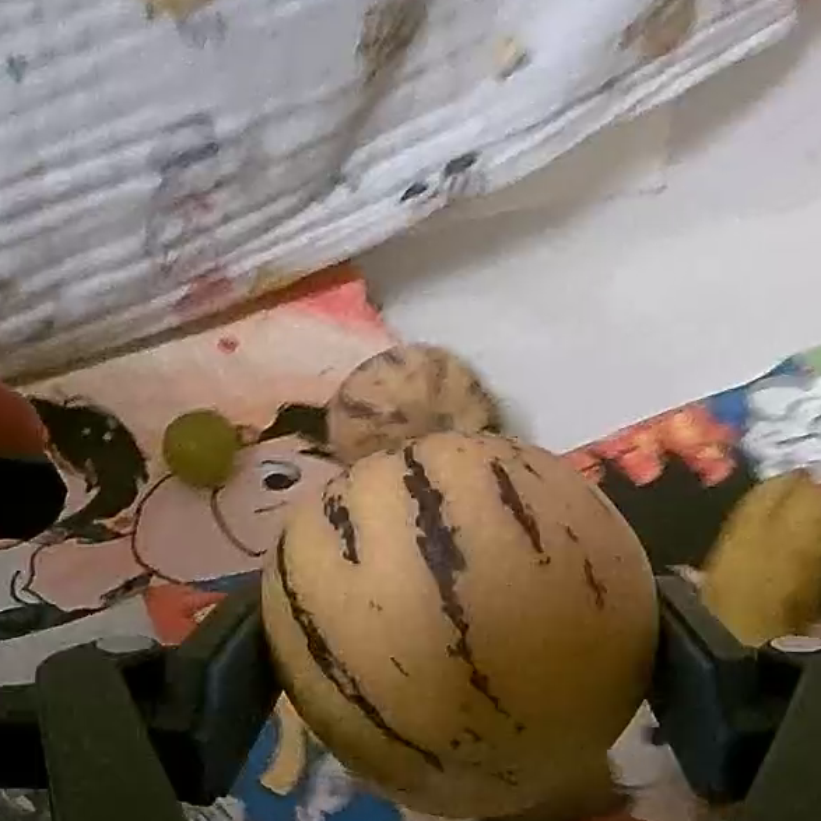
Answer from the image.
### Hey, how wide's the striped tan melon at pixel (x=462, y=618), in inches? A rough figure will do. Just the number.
2

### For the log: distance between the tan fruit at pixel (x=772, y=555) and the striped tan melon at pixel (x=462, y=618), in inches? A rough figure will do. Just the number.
7

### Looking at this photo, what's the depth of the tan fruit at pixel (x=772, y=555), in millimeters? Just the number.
264

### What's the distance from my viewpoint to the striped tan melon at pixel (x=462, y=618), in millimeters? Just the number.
110

